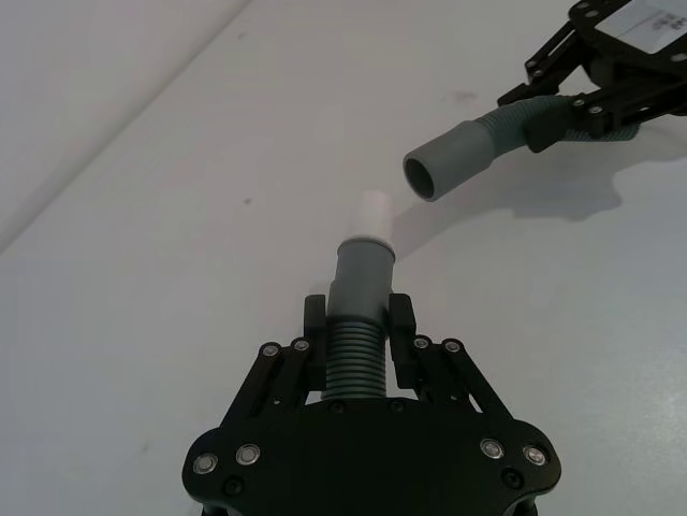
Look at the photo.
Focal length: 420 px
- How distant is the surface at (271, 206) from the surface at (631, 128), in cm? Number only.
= 18.6
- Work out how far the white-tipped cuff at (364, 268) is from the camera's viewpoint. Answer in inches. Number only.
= 6.4
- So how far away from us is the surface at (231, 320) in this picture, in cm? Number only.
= 18.4
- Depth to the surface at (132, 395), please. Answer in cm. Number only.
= 16.1
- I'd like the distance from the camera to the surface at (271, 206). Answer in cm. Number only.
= 23.5
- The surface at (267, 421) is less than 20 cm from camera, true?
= yes
